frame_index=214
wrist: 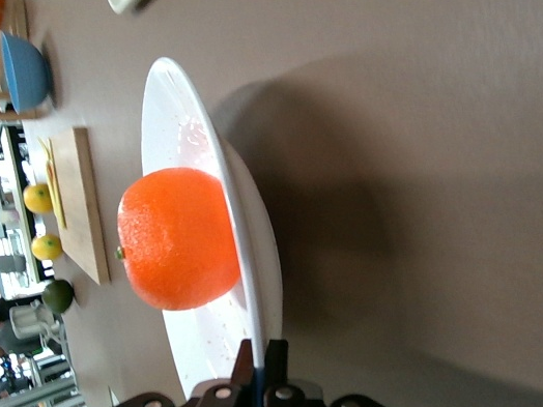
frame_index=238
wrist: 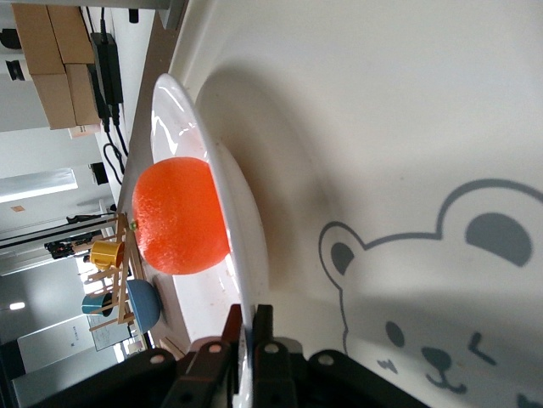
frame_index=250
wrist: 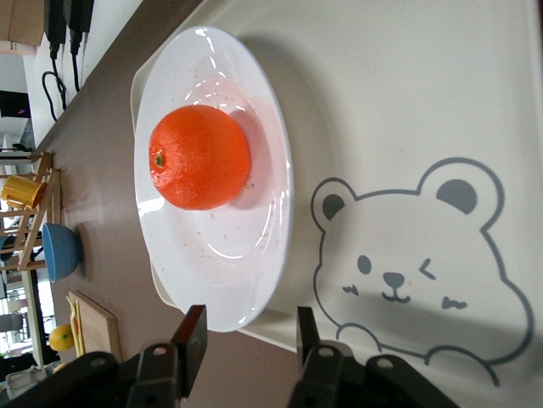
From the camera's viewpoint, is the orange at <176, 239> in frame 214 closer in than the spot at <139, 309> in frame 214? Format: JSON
{"result": true}
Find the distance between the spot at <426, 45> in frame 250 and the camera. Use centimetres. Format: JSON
{"result_cm": 15.1}
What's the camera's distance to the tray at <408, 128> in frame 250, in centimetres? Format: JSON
{"result_cm": 16.2}
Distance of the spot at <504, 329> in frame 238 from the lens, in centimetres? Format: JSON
{"result_cm": 9.8}
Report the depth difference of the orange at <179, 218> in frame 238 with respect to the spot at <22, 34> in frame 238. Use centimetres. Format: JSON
{"result_cm": -49.6}
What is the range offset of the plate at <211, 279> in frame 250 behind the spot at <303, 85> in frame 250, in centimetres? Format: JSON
{"result_cm": 7.3}
